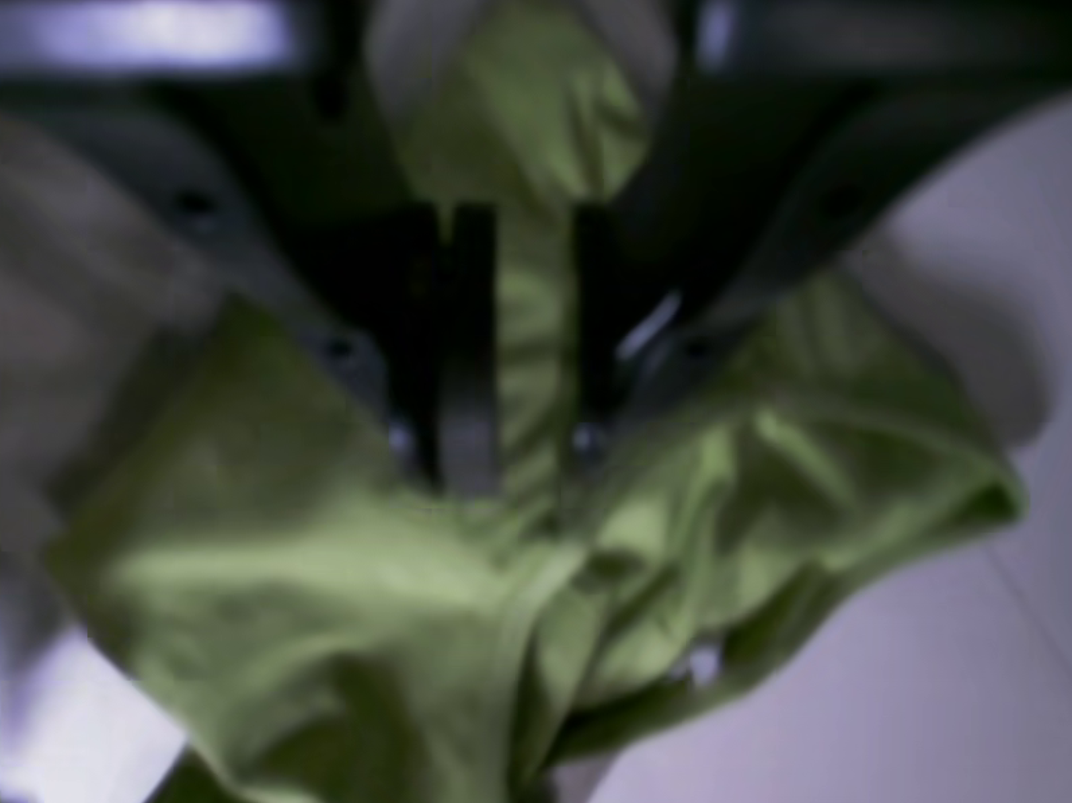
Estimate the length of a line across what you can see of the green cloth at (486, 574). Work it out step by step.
Physical size: about 18.8 cm
Edges: (223, 325), (652, 731)
Size in pixels = sqrt((652 - 223)^2 + (731 - 325)^2) = 591 px
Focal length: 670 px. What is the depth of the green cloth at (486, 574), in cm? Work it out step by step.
Depth = focal length * physical size / size in pixels = 670 * 18.8 / 591 = 21.3 cm
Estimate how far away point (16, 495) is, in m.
0.20
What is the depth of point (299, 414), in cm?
19.4
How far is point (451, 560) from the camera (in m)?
0.20
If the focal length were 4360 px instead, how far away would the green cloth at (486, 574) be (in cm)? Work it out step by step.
Depth = focal length * physical size / size in pixels = 4360 * 18.8 / 591 = 138.7 cm
